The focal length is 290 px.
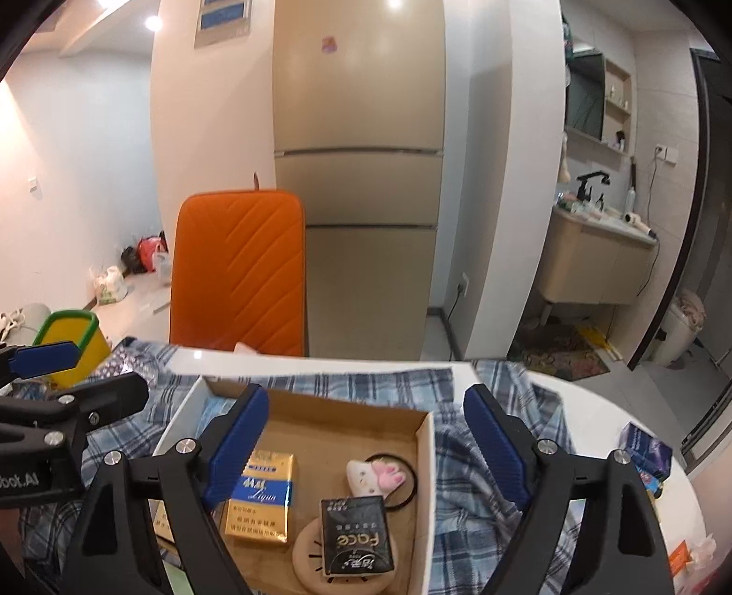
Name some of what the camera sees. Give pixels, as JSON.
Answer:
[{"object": "black hair band", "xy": [377, 476]}, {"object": "round wooden disc", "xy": [308, 568]}]

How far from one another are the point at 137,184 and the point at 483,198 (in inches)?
123.68

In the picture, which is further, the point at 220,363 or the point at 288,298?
the point at 288,298

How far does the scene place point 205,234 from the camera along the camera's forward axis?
0.521 metres

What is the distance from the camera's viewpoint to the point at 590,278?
103.7 cm

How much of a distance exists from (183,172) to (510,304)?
175.1 cm

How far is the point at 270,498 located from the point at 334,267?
82.6 cm

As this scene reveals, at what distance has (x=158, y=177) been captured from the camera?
1.209 m

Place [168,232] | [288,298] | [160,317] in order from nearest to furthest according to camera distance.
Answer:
[288,298], [168,232], [160,317]

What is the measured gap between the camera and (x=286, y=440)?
251 millimetres

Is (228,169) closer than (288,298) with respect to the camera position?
No

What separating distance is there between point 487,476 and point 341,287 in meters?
0.855

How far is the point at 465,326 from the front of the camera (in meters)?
1.295

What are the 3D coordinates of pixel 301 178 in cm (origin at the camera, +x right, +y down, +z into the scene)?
(-19.6, -36.3, 81.1)

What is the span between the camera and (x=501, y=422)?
0.268 ft

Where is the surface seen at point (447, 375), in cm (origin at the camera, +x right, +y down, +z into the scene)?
(10.0, 9.5, 33.5)

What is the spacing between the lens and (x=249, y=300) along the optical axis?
21.13 inches

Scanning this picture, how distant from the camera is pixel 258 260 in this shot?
1.647 ft
